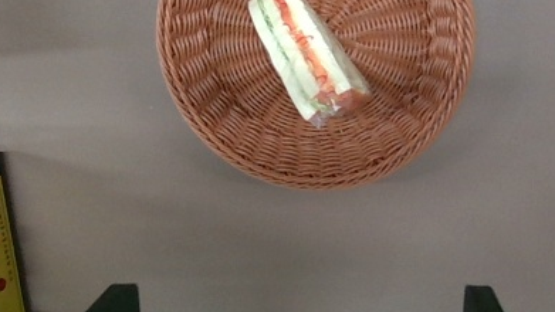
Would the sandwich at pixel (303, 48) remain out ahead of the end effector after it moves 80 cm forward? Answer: No
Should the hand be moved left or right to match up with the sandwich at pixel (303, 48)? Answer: The answer is left.
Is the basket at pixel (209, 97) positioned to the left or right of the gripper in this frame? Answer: Pretty sure it's left.
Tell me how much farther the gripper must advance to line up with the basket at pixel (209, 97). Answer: 39.4 cm ahead.
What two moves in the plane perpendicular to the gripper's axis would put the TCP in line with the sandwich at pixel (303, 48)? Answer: Move 2.3 cm left and 5.9 cm up.
